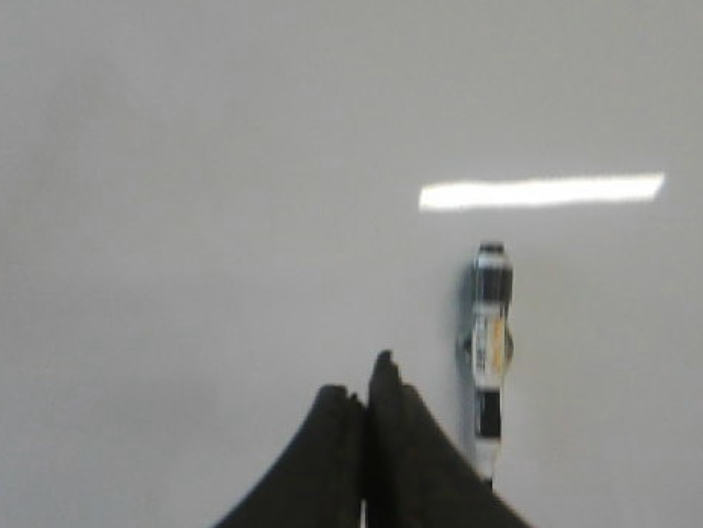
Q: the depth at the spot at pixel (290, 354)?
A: Around 415 millimetres.
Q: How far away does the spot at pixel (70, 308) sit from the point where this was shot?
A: Around 414 millimetres.
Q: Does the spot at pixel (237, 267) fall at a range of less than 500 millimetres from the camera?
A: Yep.
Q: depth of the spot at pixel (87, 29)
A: Around 403 millimetres.
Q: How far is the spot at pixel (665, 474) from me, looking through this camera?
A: Around 416 millimetres.
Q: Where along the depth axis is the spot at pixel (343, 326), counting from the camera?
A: Around 413 millimetres.
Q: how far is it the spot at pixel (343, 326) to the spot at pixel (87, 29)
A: Around 210 millimetres.
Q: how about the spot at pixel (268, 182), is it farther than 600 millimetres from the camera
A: Nope.
